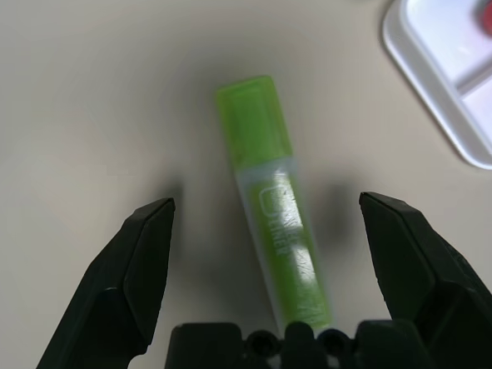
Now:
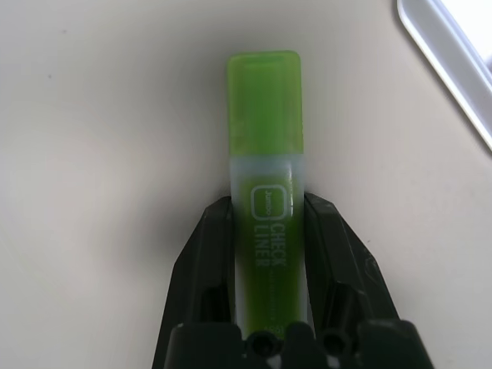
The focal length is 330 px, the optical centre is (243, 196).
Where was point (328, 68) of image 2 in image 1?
[325, 83]
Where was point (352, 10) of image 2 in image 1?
[345, 36]
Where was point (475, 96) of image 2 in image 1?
[446, 109]
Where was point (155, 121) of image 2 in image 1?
[176, 125]
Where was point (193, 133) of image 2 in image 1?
[209, 136]
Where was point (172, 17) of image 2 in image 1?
[193, 36]
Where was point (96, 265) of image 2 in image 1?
hidden
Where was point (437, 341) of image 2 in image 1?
hidden
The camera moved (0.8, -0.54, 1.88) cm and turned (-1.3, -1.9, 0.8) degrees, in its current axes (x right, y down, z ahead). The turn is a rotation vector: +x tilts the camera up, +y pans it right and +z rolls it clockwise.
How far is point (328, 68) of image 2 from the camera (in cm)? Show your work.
Match in image 1: (325, 83)
Lens distortion: small
Without the rotation = (325, 83) rotated by (1.3, 1.9, -0.8) degrees = (336, 72)
Shift in x = 336 - 328 = 8 px, too small to triangulate
Depth ≈ 11.4 cm
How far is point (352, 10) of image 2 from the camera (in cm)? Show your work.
Match in image 1: (345, 36)
Lens distortion: small
Without the rotation = (345, 36) rotated by (1.3, 1.9, -0.8) degrees = (356, 23)
Shift in y = 23 - 10 = 13 px
Pixels from centre = 23 - 196 = -173 px
Depth = (focal length · move down - pixels from centre · move ahead) / shift = (330 · (-0.54) - (-173) · 1.88) / 13 = (-178.2 - (-325.24)) / 13 = 147.04 / 13 = 11.3 cm
